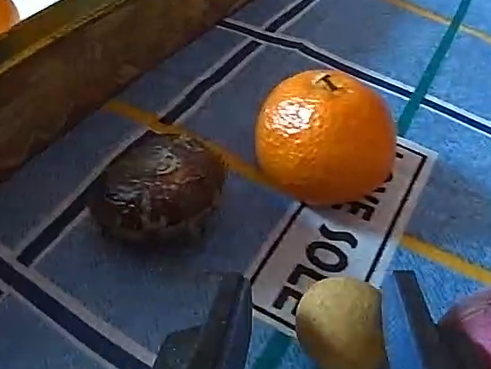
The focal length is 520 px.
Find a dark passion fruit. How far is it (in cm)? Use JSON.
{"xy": [156, 189], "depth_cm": 13.7}
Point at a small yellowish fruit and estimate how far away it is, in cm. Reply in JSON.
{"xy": [340, 327], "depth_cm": 12.2}
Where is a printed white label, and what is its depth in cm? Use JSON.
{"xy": [334, 240], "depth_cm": 16.6}
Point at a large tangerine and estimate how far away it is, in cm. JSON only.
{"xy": [326, 135], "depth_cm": 15.5}
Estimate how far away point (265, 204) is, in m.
0.173
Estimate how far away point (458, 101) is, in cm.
23.2
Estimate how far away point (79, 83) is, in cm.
17.7
